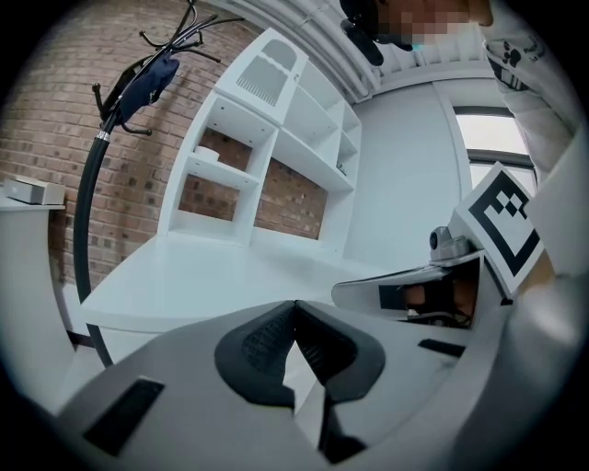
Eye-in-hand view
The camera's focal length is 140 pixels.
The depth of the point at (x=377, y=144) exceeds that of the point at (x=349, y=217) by 0.195 m.
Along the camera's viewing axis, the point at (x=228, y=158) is 0.667 m out.
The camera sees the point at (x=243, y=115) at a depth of 0.435 m.
